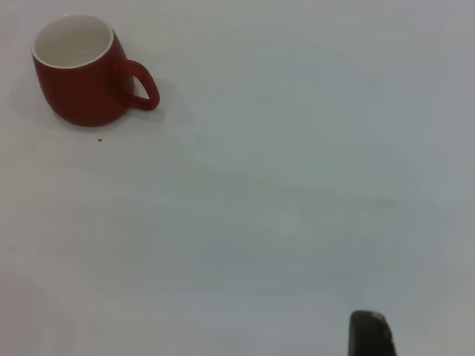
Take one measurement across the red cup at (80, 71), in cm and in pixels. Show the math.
Physical span ≈ 9.0 cm
Edges: (39, 85), (125, 57)
Apparent span = √((125 − 39)² + (85 − 57)²) = 90 px
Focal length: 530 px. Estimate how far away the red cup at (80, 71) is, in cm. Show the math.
Depth = focal length × physical span / apparent span = 530 × 9.0 / 90 = 53.0 cm
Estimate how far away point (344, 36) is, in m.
0.67
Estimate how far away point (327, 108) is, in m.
0.61
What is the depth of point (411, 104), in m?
0.61
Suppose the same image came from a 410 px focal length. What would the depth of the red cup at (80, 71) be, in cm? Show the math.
Depth = focal length × physical span / apparent span = 410 × 9.0 / 90 = 41.0 cm
